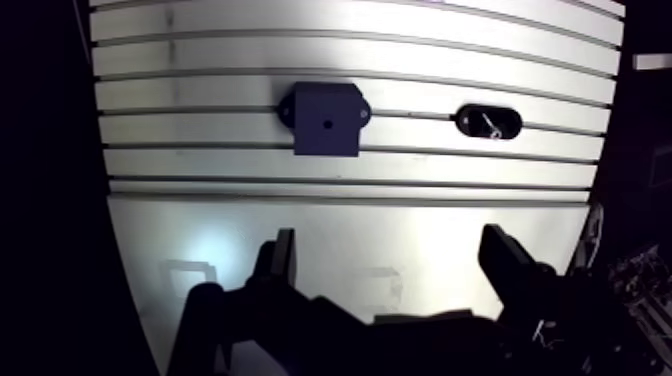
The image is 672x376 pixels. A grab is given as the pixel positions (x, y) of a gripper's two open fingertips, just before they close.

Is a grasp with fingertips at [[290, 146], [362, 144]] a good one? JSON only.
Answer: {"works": true}

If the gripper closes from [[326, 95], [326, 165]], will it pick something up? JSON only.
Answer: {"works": false, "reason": "finger_hits_object"}

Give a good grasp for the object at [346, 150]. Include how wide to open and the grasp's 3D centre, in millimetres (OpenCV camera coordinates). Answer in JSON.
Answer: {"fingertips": [[288, 116], [364, 118]], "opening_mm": 90, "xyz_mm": [6, -88, 451]}

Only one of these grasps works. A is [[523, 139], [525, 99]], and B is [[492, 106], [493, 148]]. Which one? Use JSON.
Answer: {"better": "B", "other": "misses"}

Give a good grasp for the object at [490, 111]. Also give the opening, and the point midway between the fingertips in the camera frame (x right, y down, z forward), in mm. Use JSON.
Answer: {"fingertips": [[495, 102], [499, 151]], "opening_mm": 72, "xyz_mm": [240, -88, 479]}

